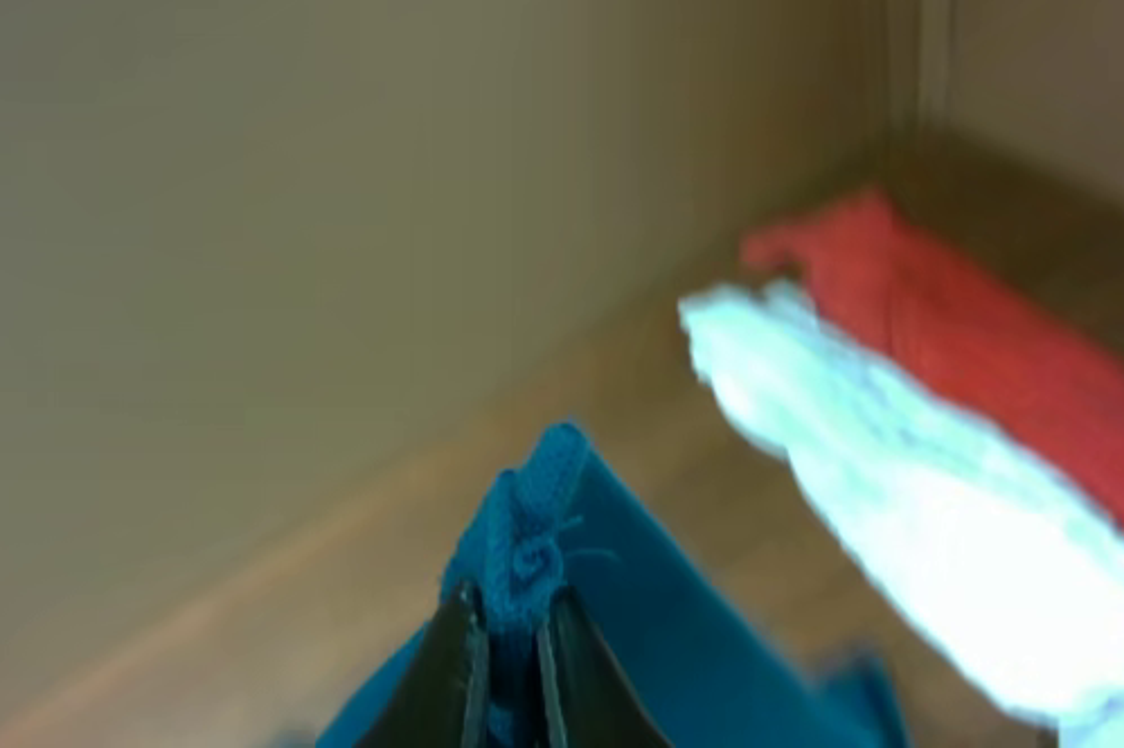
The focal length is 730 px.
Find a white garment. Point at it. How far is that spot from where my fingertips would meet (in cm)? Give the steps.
Where the fingertips would meet: pixel (523, 609), depth ≈ 9.5 cm
White garment: pixel (1100, 649), depth ≈ 41.9 cm
Forward = object depth - fingertip depth = 41.9 - 9.5 = 32.4 cm
Right of the fingertips ≈ 33.3 cm
Down from the fingertips ≈ 14.4 cm
Distance = √(forward² + right² + down²) = √(32.4² + 33.3² + 14.4²) = 48.6 cm
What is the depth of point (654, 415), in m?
0.672
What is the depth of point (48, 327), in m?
0.534
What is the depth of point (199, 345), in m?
0.592
